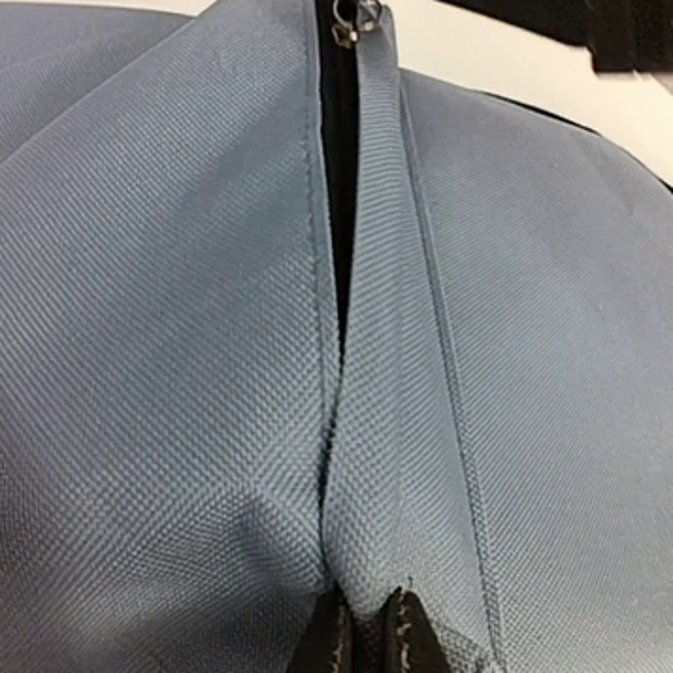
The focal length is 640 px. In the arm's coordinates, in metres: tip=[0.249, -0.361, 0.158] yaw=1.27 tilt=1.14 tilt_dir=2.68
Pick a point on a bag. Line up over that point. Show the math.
Bag: at (200, 323)
Spot straight below the gripper: (378, 613)
Gap right in the picture ≈ -0.034 m
Gap up in the picture ≈ 0.043 m
Picture right, in the arm's axes = (cos(yaw), sin(yaw)) = (cos(1.27), sin(1.27)) = (0.296, 0.955)
Picture up, in the arm's axes = (-sin(yaw), cos(yaw)) = (-0.955, 0.296)
Move = gap right × picture right + gap up × picture up = -0.034 × (0.296, 0.955) + 0.043 × (-0.955, 0.296) = (-0.051, -0.020) m
New position = tip + move = (0.249, -0.361) + (-0.051, -0.020) = (0.198, -0.381) m
Distance to move = √((-0.051)² + (-0.020)²) = 0.055 m
Lined up already (within 0.02 m)? 0.055 ≥ 0.02, so no
